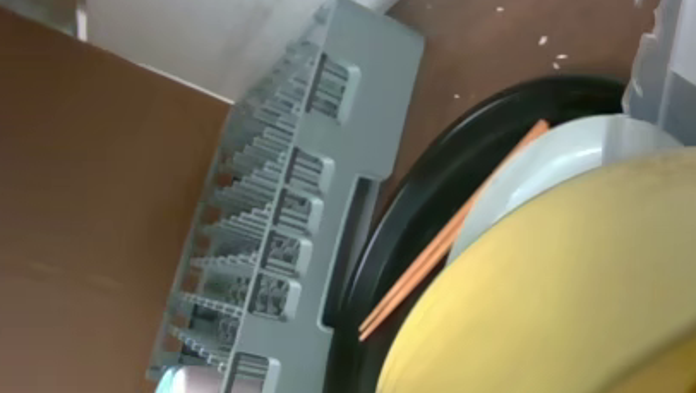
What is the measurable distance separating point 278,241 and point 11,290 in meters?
0.691

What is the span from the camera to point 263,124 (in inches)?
35.52

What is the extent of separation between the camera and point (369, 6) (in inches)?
29.04

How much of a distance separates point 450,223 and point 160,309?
0.796 m

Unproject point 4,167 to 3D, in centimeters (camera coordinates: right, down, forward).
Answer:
(-58.2, -4.8, 97.6)

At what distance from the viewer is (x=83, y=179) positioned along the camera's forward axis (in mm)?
1027

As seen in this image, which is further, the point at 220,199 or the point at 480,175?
the point at 220,199

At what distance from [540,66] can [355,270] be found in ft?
0.755

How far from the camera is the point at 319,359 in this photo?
0.497 m

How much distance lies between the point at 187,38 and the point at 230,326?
503mm

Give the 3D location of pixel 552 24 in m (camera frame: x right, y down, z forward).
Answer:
(0.147, -0.122, 0.398)

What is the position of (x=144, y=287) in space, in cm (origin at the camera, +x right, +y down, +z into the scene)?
(-37.7, 17.1, 104.8)

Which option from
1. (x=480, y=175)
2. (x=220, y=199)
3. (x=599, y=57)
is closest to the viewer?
(x=599, y=57)

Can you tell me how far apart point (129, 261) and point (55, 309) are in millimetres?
145

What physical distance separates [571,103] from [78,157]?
3.060ft

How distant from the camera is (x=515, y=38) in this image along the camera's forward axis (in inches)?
17.18

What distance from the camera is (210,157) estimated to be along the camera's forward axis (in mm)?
1123

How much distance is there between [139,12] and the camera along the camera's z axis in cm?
94.7

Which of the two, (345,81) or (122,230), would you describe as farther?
(122,230)

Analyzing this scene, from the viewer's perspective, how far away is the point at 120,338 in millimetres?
1022

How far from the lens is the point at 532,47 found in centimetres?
41.1

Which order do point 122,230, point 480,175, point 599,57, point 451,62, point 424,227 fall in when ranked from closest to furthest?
point 599,57
point 480,175
point 424,227
point 451,62
point 122,230

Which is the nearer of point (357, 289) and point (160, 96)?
point (357, 289)
